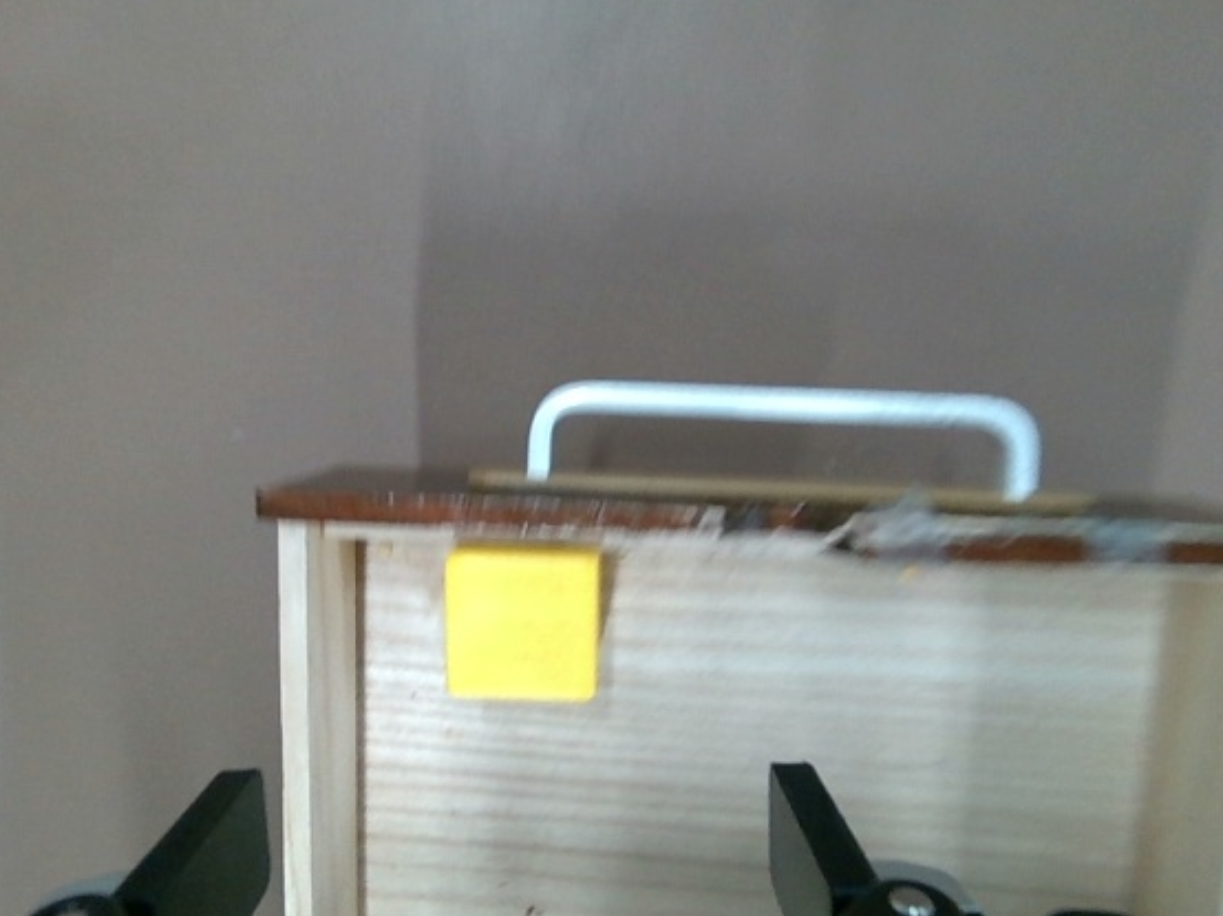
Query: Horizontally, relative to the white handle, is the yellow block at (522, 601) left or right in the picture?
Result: Left.
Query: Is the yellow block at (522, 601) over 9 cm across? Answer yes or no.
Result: No.
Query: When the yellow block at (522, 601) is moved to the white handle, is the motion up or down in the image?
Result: Up.
